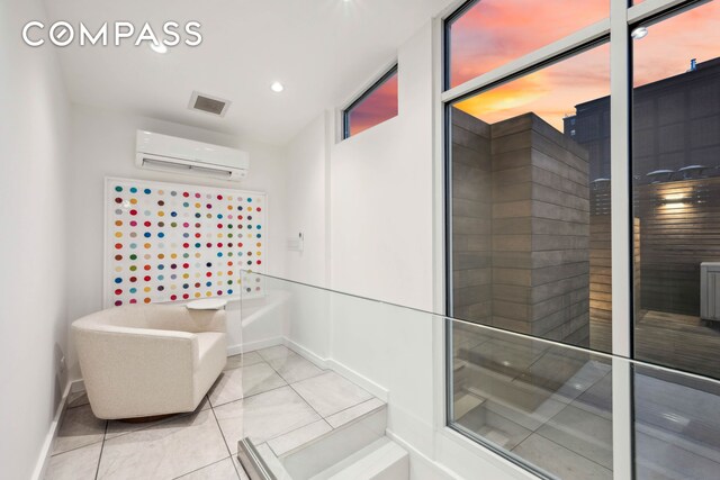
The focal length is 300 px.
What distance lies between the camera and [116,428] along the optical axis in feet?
7.13

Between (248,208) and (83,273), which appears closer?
(83,273)

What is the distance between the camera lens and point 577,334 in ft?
4.71

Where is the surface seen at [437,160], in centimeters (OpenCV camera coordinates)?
(49, -51, 193)

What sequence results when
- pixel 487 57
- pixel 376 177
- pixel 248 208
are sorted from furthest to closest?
1. pixel 248 208
2. pixel 376 177
3. pixel 487 57

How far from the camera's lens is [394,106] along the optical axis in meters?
2.38

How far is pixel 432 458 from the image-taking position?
5.67ft

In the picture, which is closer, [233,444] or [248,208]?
[233,444]

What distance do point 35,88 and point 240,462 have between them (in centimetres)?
240

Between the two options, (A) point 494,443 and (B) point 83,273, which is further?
(B) point 83,273

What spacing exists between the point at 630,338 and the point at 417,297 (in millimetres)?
1074

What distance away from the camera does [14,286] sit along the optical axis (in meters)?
1.29

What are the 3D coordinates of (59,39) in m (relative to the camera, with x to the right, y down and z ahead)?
(-1.92, -1.28, 1.93)

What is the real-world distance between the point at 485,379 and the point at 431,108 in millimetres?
1609

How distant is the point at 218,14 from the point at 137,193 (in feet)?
6.53

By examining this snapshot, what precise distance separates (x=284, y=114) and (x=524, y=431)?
10.4 ft

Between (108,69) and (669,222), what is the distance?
11.6 ft

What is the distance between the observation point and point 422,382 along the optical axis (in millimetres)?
1710

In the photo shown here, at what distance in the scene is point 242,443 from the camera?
191 cm

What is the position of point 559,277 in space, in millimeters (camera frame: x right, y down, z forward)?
(995, 185, 1508)

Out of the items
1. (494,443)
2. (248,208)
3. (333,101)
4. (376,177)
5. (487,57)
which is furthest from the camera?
(248,208)

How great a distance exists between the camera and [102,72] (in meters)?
2.33

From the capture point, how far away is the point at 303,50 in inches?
85.3
